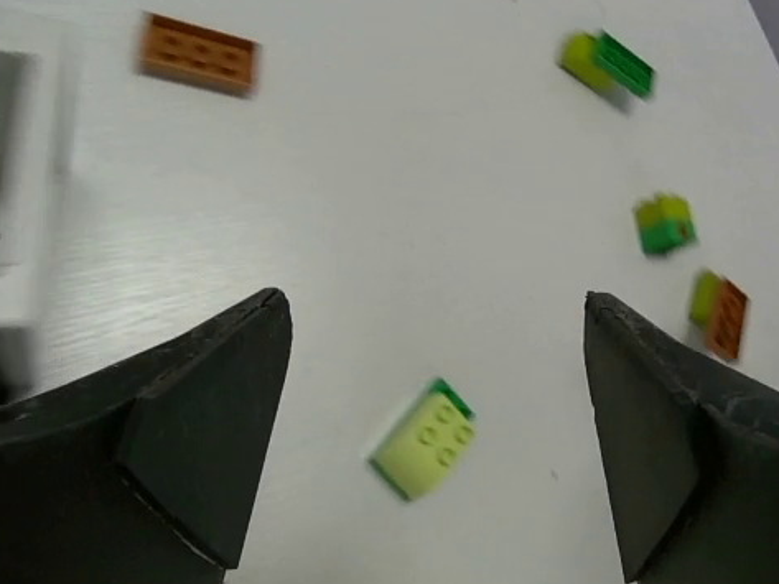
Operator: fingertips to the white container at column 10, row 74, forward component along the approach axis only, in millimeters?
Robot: 97 mm
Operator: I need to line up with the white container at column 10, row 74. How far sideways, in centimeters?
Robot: left by 15 cm
